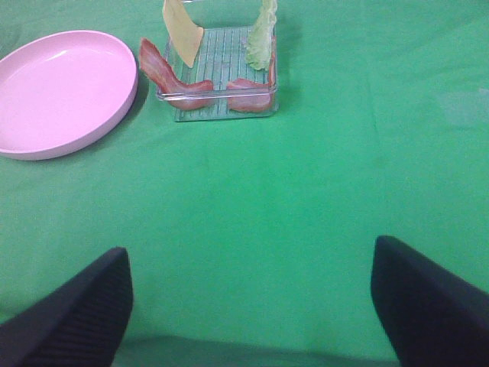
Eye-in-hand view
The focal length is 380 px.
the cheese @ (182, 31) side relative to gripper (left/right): left
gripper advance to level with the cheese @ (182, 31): 17 inches
